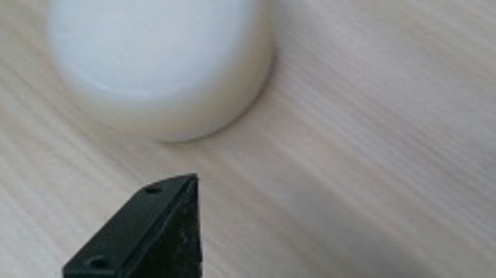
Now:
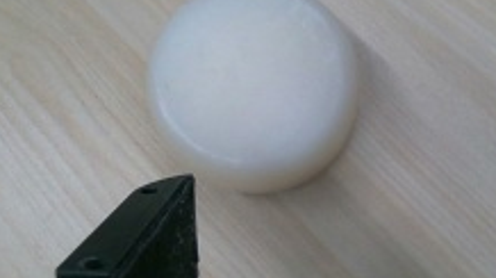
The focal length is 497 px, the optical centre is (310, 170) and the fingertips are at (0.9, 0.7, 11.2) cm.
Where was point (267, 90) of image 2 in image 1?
[165, 20]
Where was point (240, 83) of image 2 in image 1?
[137, 16]
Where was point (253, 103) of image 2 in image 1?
[152, 34]
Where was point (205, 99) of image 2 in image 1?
[104, 37]
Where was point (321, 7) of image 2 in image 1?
out of view
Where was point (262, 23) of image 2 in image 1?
out of view
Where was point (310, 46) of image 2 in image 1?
out of view
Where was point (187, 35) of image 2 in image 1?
out of view
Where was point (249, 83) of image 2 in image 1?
[146, 15]
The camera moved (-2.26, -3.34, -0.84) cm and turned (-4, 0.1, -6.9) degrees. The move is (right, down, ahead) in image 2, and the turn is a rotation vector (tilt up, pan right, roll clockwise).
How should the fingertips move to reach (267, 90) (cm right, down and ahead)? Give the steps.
Same point in image 1: (165, 20)
Lens distortion: small
With the camera's turn undone = (165, 20) rotated by (4, -0.1, 6.9) degrees = (182, -36)
Disparity in y = -36 - 90 = -126 px
Pixels from centre = -36 - 170 = -206 px
Depth = (focal length × move down - pixels from centre × move ahead) / disparity = (497 × (-3.34) - (-206) × (-0.84)) / (-126) = (-1659.98 - 173.04) / (-126) = -1833.02 / (-126) = 14.5 cm
Right of the camera = (x - centre x) × depth / focal length = (267 - 310) × 14.5 / 497 = -1.3 cm
Down from the camera = (y - centre y) × depth / focal length = (90 - 170) × 14.5 / 497 = -2.3 cm
From the fingertips = (right, down, depth) - fingertips = (-1.3, -2.3, 14.5) - (0.9, 0.7, 11.2) = (-2.2, -3.0, 3.3) cm
Between the fingers? no
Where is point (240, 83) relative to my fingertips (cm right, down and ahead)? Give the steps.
Same point in image 1: (137, 16)
Lens distortion: small
With the camera's turn undone = (137, 16) rotated by (4, -0.1, 6.9) degrees = (154, -43)
Disparity in y = -43 - 83 = -126 px
Pixels from centre = -43 - 170 = -213 px
Depth = (focal length × move down - pixels from centre × move ahead) / disparity = (497 × (-3.34) - (-213) × (-0.84)) / (-126) = (-1659.98 - 178.92) / (-126) = -1838.9 / (-126) = 14.6 cm
Right of the camera = (x - centre x) × depth / focal length = (240 - 310) × 14.6 / 497 = -2.1 cm
Down from the camera = (y - centre y) × depth / focal length = (83 - 170) × 14.6 / 497 = -2.6 cm
From the fingertips = (right, down, depth) - fingertips = (-2.1, -2.6, 14.6) - (0.9, 0.7, 11.2) = (-3.0, -3.3, 3.4) cm
Between the fingers? no
